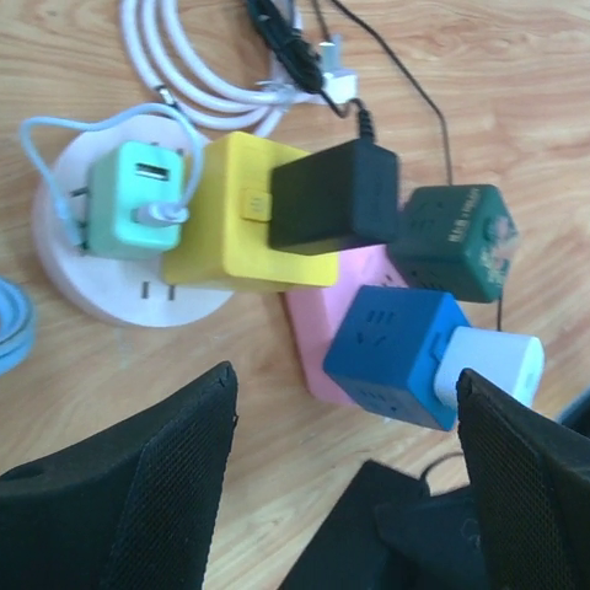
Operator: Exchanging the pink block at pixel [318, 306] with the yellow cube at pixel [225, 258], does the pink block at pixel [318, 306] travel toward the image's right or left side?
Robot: left
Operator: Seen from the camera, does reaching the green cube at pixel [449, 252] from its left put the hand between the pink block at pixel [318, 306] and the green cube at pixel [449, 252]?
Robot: yes
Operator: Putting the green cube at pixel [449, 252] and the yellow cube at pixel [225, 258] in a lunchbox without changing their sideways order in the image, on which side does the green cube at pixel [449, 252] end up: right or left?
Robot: right
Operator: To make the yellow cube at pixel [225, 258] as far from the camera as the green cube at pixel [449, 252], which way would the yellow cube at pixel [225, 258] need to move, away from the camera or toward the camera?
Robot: away from the camera
